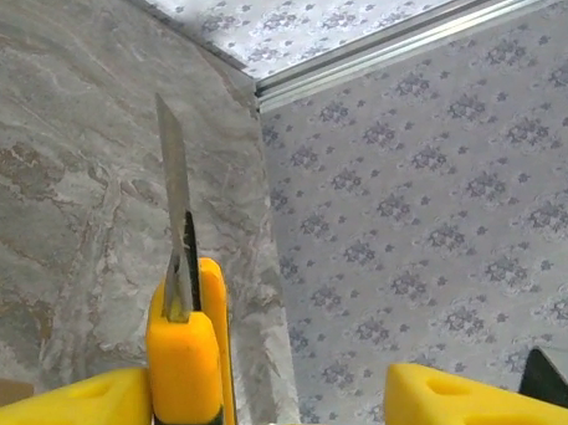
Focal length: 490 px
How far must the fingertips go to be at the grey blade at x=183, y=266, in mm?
29 millimeters.

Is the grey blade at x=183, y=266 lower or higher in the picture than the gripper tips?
Higher.

